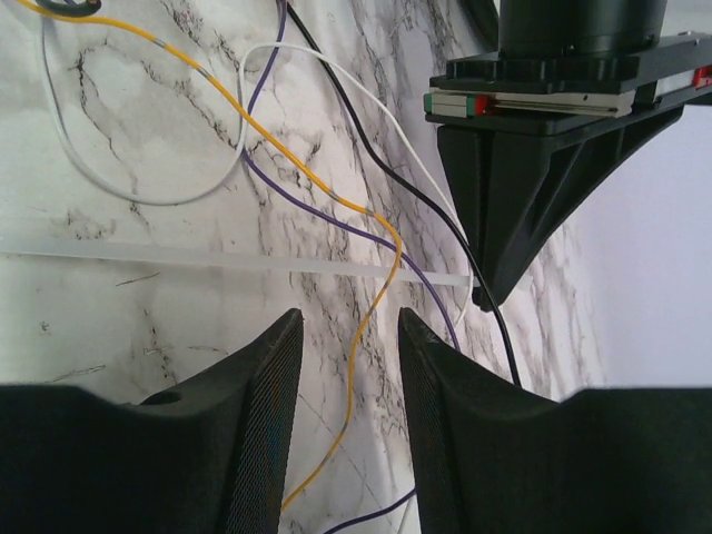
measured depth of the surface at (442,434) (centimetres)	7.6
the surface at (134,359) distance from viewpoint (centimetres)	12.7
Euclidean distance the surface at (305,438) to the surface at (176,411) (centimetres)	11.3
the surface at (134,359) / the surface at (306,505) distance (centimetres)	8.7
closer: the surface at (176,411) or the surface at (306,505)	surface at (176,411)
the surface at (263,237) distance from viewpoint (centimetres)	17.0
